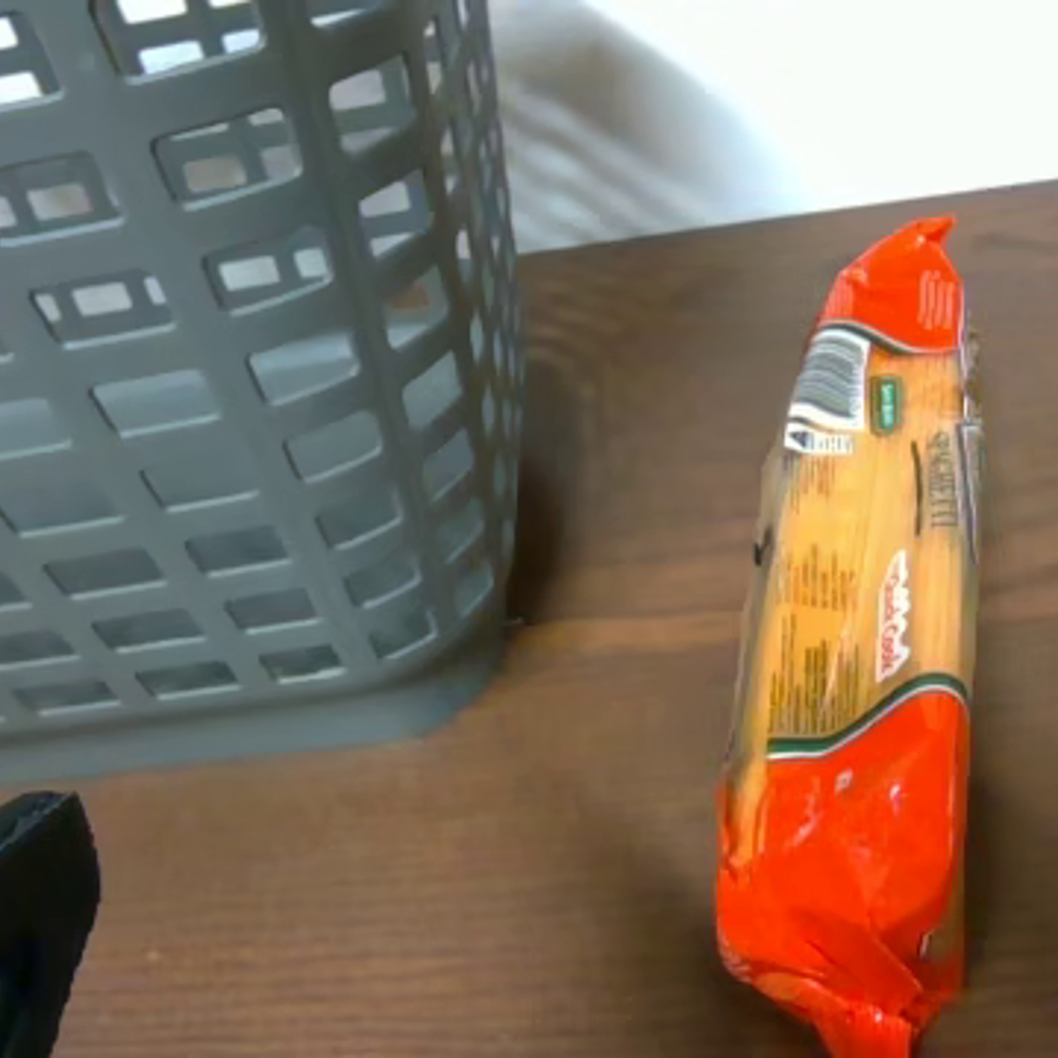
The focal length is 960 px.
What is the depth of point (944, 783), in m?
0.19
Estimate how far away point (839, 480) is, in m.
0.30
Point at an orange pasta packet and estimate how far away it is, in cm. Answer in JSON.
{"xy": [850, 750], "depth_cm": 21.5}
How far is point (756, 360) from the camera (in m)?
0.46
